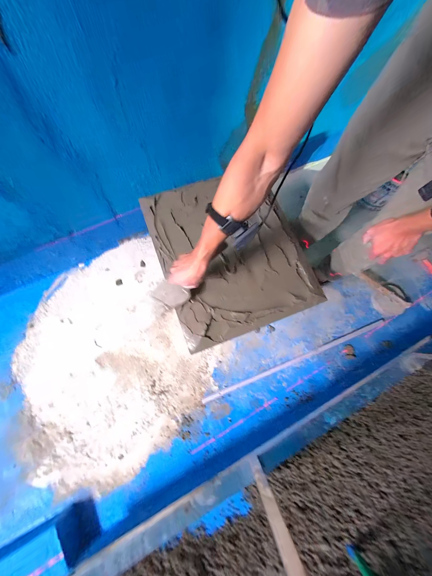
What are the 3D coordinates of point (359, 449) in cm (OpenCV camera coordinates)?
(52.4, 58.7, 70.0)

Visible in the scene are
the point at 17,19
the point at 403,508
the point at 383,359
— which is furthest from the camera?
the point at 383,359

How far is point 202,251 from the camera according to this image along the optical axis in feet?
1.413

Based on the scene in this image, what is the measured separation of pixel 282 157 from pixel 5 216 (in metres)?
0.890

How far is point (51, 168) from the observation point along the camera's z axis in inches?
24.11

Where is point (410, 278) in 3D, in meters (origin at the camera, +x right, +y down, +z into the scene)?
(1.088, -0.055, 1.074)

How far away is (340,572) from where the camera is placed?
60.1 cm

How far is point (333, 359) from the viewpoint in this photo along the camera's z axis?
0.975m

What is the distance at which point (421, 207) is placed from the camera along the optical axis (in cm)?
45.1

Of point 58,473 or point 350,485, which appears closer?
point 350,485

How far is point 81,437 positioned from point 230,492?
2.250 ft

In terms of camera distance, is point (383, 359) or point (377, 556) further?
point (383, 359)

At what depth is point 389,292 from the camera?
39.07 inches

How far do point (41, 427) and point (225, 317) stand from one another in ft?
3.255

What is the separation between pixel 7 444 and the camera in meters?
0.868

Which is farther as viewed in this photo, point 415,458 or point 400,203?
point 415,458

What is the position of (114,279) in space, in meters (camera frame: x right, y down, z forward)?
(-0.534, -0.043, 1.007)

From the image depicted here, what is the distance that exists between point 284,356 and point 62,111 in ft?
3.879

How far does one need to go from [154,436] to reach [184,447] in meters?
0.148

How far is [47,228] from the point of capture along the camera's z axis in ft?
2.490

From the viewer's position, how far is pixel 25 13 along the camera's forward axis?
1.147 ft

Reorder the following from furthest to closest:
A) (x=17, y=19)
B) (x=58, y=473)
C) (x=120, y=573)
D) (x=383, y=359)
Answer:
(x=383, y=359)
(x=58, y=473)
(x=120, y=573)
(x=17, y=19)

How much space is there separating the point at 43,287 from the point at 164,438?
3.149 ft
